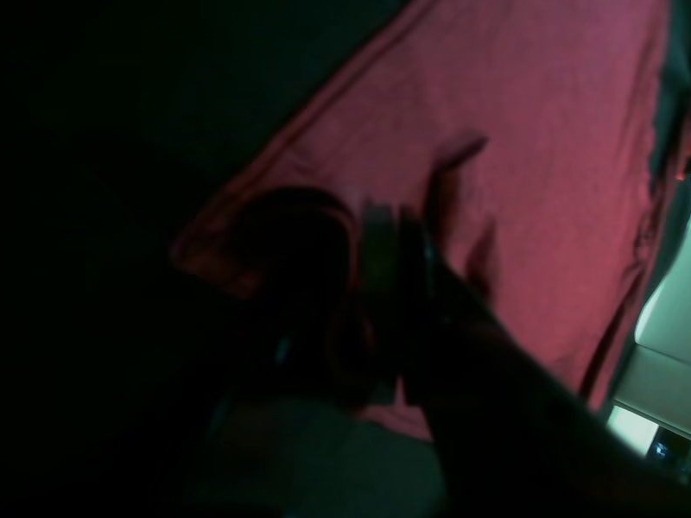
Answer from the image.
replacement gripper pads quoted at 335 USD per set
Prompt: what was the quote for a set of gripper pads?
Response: 335 USD

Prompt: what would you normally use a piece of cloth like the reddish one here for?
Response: wiping or covering things

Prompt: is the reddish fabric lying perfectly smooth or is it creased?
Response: It's creased, with raised folds near the middle.

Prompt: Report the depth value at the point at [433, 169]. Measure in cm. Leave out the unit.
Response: 22.6

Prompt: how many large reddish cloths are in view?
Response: one

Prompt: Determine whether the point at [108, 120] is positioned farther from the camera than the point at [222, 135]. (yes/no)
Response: No

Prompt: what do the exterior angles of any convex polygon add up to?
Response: They always add up to 360 degrees, taking one per vertex.

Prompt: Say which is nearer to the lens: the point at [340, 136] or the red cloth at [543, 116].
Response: point at [340, 136]

